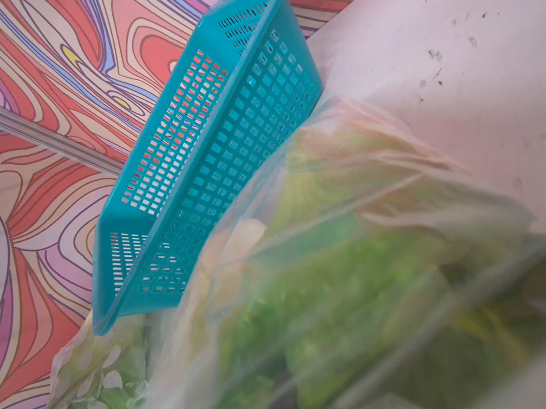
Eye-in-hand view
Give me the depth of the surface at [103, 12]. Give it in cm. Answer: 46.0 cm
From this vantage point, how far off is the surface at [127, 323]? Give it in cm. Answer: 41.2 cm
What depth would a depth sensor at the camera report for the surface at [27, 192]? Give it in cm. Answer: 71.5 cm
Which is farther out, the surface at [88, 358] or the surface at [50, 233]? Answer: the surface at [50, 233]
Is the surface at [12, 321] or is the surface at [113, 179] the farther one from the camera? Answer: the surface at [113, 179]
